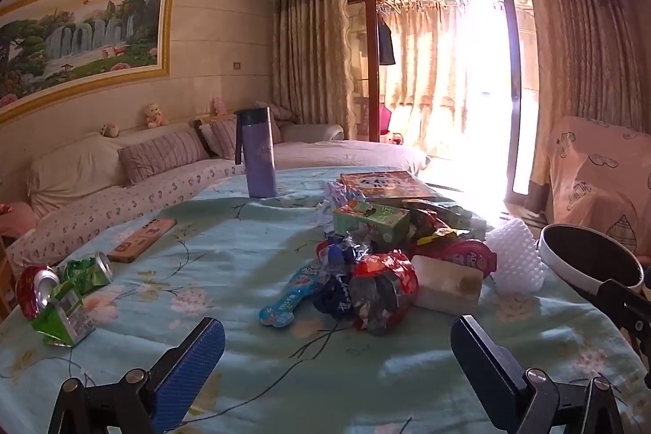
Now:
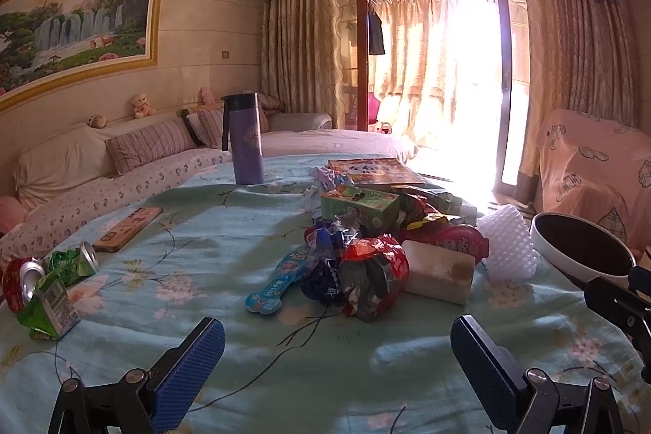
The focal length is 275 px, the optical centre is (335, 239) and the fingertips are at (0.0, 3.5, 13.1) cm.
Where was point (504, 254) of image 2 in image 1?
[512, 268]
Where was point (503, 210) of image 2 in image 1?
[512, 224]
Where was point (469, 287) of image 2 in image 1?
[477, 301]
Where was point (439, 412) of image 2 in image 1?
[444, 422]
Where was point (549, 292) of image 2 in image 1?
[556, 304]
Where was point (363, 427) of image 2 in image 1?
out of view
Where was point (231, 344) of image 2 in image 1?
[243, 355]
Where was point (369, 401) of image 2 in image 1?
[377, 411]
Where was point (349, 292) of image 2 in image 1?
[360, 307]
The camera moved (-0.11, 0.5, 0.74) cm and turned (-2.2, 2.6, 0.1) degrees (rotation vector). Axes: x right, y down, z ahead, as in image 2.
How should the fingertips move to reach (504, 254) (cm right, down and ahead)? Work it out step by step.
Match in image 1: (512, 268)
Lens distortion: too large to triangulate
Estimated depth: about 24.3 cm
Right of the camera: about 17.4 cm
Down from the camera: about 1.6 cm
Offset = (right, down, depth) - fingertips = (17.4, 1.6, 24.3) - (0.0, 3.5, 13.1) = (17.4, -1.9, 11.2) cm
Would closing now pinch that exact spot? no
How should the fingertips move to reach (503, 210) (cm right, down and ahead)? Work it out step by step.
Match in image 1: (512, 224)
Lens distortion: too large to triangulate
Estimated depth: about 25.9 cm
Right of the camera: about 18.5 cm
Down from the camera: about -3.2 cm
Offset = (right, down, depth) - fingertips = (18.5, -3.2, 25.9) - (0.0, 3.5, 13.1) = (18.5, -6.7, 12.8) cm
Would closing now pinch that exact spot? no
